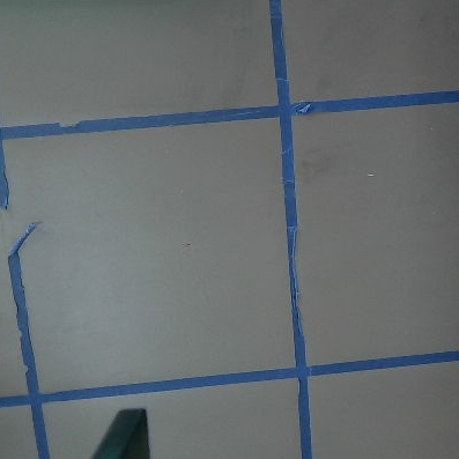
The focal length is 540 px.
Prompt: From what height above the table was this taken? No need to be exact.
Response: Around 468 mm.

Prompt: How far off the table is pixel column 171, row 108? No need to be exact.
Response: Around 0 mm.

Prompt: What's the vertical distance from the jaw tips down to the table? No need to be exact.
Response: Around 320 mm.

